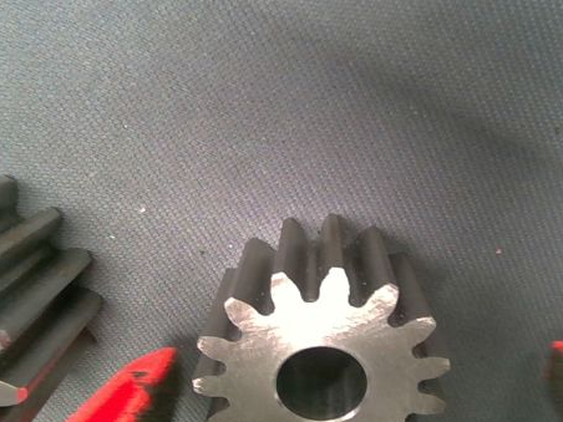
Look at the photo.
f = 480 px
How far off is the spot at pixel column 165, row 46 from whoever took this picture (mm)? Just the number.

86

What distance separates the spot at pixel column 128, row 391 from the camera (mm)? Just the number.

85

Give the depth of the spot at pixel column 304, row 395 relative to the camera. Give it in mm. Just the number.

84

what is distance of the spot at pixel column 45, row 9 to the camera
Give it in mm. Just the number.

85

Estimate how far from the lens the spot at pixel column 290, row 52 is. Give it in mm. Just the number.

84

